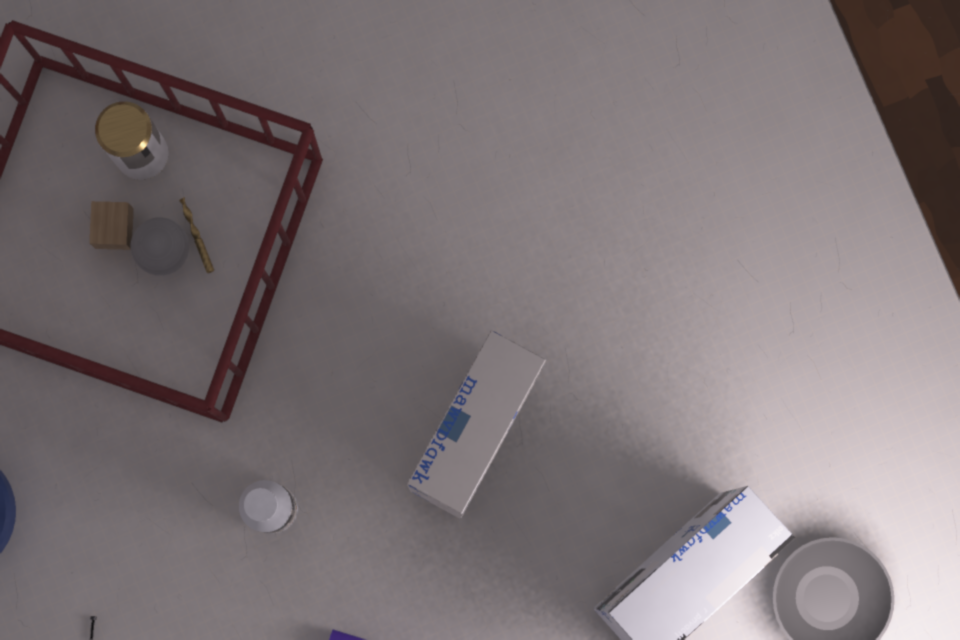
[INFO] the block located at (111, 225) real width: 0.04 m
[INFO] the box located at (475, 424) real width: 0.06 m
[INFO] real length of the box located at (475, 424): 0.16 m
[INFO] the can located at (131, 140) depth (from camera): 2.09 m
